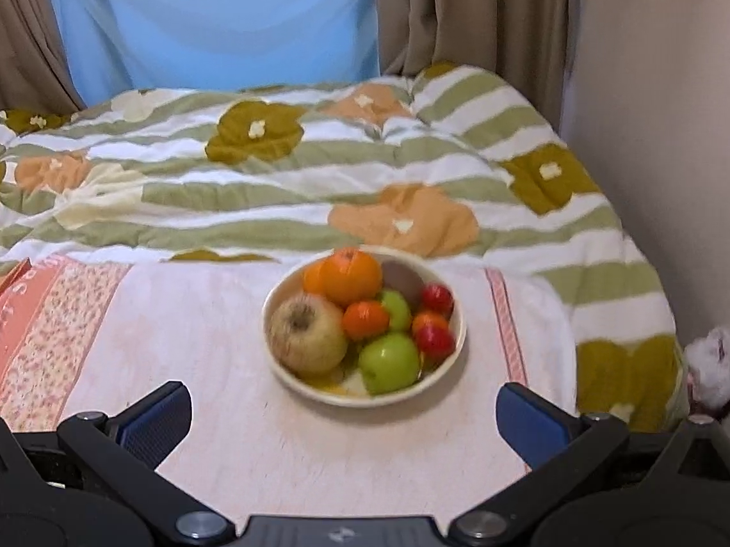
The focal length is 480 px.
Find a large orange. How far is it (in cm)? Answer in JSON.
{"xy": [351, 276], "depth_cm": 42.4}
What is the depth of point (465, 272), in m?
0.54
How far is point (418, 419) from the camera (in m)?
0.41
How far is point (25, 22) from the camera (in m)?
1.20
